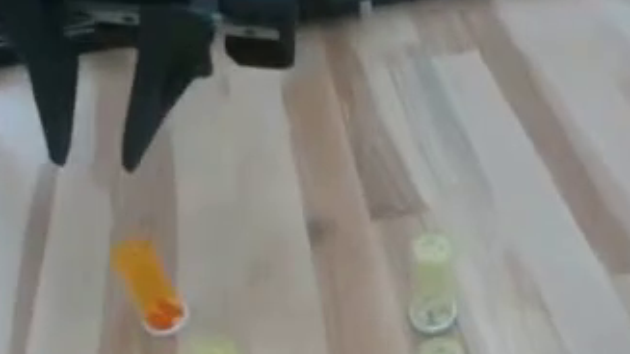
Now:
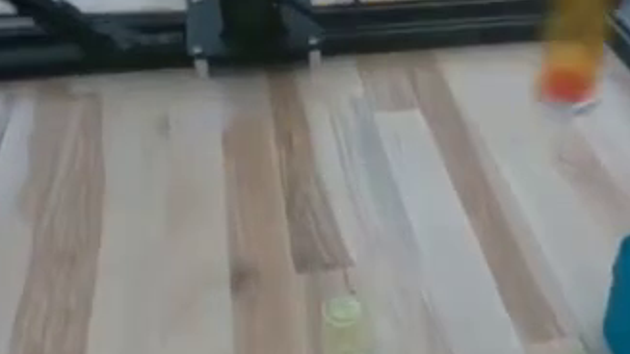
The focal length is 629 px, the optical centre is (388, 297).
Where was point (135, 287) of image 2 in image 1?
[216, 245]
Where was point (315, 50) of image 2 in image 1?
[365, 0]
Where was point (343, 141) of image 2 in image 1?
[404, 89]
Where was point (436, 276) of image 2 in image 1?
[513, 215]
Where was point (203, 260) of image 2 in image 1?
[278, 215]
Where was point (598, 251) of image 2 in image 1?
out of view
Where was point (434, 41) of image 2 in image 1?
out of view
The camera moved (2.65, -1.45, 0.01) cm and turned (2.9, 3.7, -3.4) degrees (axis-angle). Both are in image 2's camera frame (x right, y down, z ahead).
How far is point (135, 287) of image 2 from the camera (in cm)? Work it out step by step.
Same point in image 1: (216, 245)
Lens distortion: small
Without the rotation = (216, 245) rotated by (-2.9, -3.7, 3.4) degrees = (175, 265)
Disparity in x = 175 - 135 = 40 px
Pixels from centre = 175 - 388 = -213 px
Depth = (focal length × move right - pixels from centre × move ahead) / disparity = (629 × 2.65 - (-213) × 0.01) / 40 = (1666.85 - (-2.13)) / 40 = 1668.98 / 40 = 41.7 cm
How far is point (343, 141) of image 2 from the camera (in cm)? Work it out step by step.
Same point in image 1: (404, 89)
Lens distortion: small
Without the rotation = (404, 89) rotated by (-2.9, -3.7, 3.4) degrees = (375, 124)
Disparity in x = 375 - 343 = 32 px
Pixels from centre = 375 - 388 = -13 px
Depth = (focal length × move right - pixels from centre × move ahead) / disparity = (629 × 2.65 - (-13) × 0.01) / 32 = (1666.85 - (-0.13)) / 32 = 1666.98 / 32 = 52.1 cm
